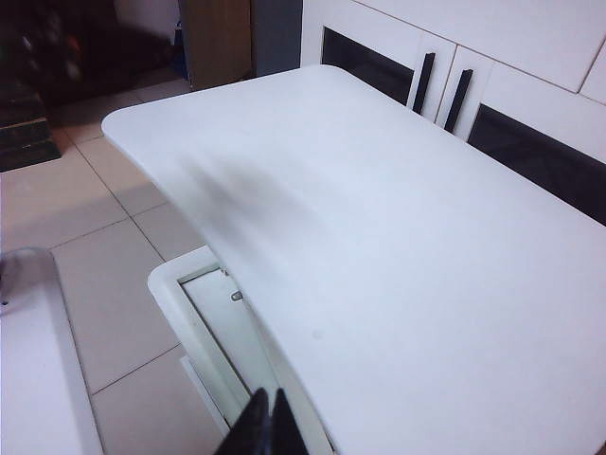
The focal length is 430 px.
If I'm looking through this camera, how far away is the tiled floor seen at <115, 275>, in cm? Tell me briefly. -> The distance from the camera to the tiled floor seen at <115, 275> is 144.2 centimeters.
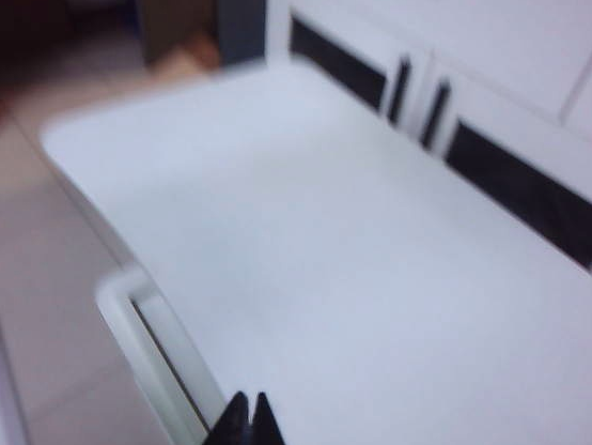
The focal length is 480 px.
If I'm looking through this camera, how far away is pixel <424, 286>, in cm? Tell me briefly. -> The distance from the camera to pixel <424, 286> is 56.0 centimeters.
